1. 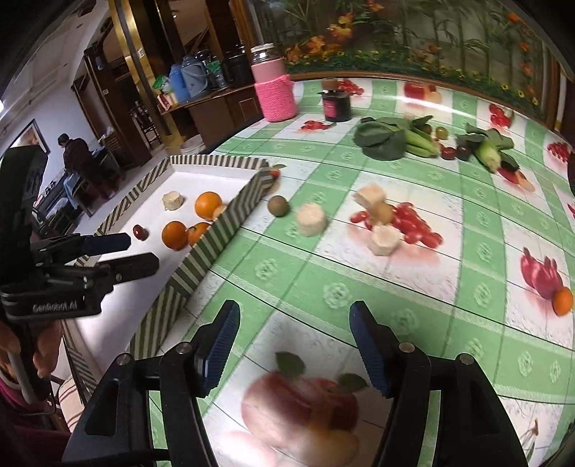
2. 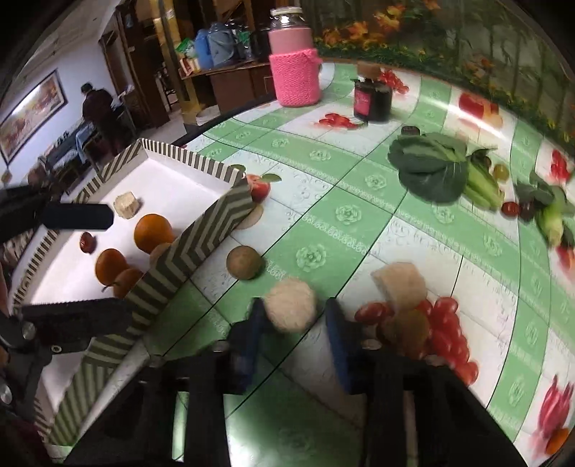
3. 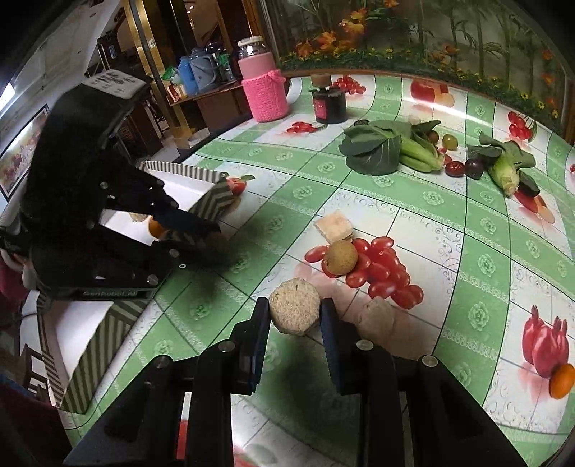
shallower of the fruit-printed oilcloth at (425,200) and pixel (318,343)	pixel (318,343)
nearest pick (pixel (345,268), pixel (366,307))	pixel (366,307)
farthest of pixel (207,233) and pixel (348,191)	pixel (348,191)
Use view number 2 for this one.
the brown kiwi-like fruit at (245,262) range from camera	5.2 inches
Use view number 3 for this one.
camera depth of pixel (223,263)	7.4 inches
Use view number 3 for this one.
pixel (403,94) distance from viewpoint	12.6 inches
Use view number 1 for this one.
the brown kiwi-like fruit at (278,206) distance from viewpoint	8.9 inches
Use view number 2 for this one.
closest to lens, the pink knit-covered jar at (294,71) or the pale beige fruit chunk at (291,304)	the pale beige fruit chunk
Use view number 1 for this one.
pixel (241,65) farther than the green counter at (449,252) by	33.0 inches
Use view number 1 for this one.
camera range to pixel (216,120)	51.8 inches
